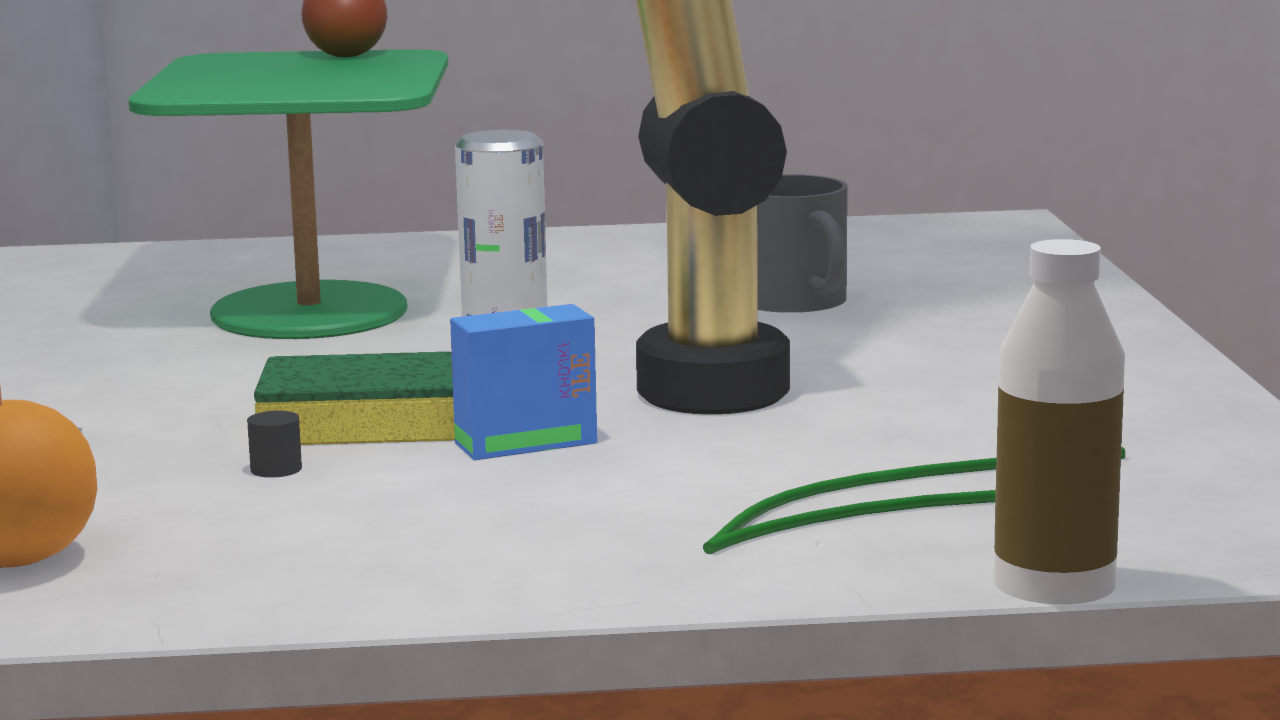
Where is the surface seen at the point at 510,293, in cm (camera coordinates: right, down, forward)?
(-7.8, -4.0, 142.9)

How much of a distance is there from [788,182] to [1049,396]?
0.590 m

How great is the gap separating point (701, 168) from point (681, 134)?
22 millimetres

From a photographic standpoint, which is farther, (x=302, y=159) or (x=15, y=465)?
(x=302, y=159)

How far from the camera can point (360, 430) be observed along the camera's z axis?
1.283 metres

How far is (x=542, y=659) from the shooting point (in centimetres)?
102.7

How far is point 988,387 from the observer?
1369mm

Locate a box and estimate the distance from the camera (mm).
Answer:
(524, 381), 1254 mm

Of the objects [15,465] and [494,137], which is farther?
[494,137]

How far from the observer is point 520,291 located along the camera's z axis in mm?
1431

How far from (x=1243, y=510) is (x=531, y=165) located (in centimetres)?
48.2

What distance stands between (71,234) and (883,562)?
13.744 feet

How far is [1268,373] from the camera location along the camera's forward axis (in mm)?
3679

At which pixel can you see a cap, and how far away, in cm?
(274,444), 122.8 cm

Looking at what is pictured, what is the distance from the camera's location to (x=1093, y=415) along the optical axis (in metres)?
1.023

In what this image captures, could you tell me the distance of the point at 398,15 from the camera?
14.926 ft

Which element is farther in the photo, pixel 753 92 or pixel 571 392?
pixel 753 92

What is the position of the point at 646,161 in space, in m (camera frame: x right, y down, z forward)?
(0.004, -0.114, 1.352)

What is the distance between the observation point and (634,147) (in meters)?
4.294
